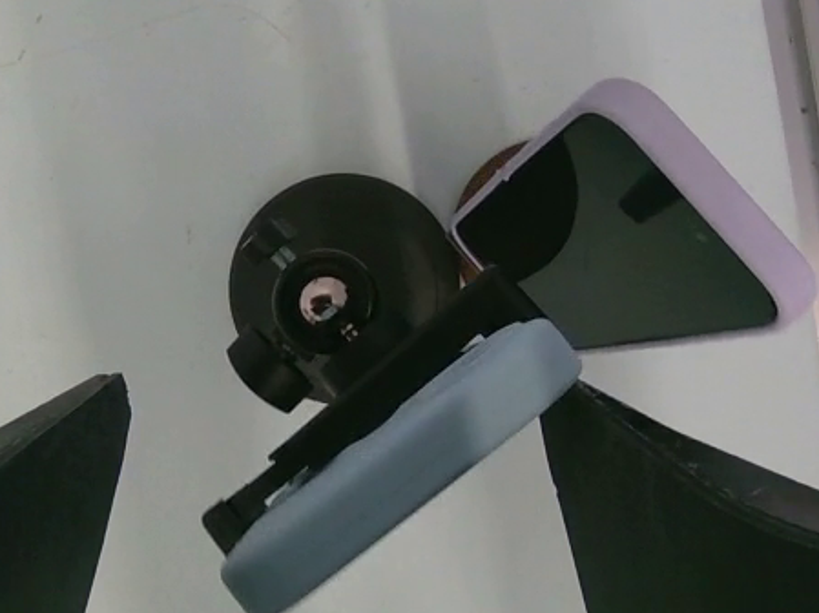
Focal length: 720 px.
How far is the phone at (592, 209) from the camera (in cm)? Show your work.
Actual size ≈ 7.3 cm
Edge pixels: (530, 140), (707, 337)
Size in the image = √((707 - 530)² + (337 - 140)²) = 265 px
Distance = focal length · actual size / size in the image = 720 · 7.3 / 265 = 19.8 cm
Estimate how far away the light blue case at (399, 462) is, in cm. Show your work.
Actual size ≈ 6.9 cm
Edge pixels: (231, 592), (563, 338)
Size in the image = √((563 - 231)² + (592 - 338)²) = 418 px
Distance = focal length · actual size / size in the image = 720 · 6.9 / 418 = 11.9 cm
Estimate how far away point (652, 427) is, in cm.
10.8
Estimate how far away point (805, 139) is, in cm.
37.3
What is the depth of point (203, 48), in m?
0.37
